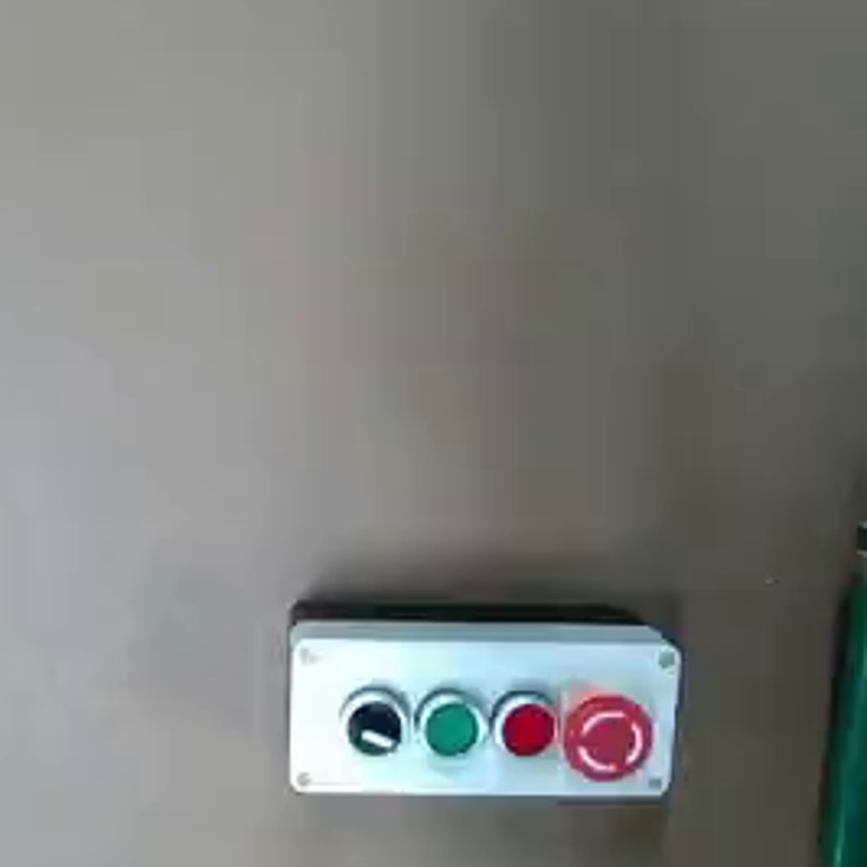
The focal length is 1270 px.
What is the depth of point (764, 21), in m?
0.561
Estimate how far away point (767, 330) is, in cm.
58.9
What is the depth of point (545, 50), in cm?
56.5
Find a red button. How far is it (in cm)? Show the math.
Location: (611, 731)
Edge pixels: (565, 738), (653, 738)
Size in pixels = 653 - 565 = 88 px
Physical size ≈ 3.8 cm
Depth = focal length · physical size / size in pixels = 1270 · 3.8 / 88 = 54.8 cm
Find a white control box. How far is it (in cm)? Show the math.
Location: (415, 708)
Edge pixels: (290, 706), (674, 713)
Size in pixels = √((674 - 290)² + (713 - 706)²) = 384 px
Physical size ≈ 16.9 cm
Depth = focal length · physical size / size in pixels = 1270 · 16.9 / 384 = 55.9 cm
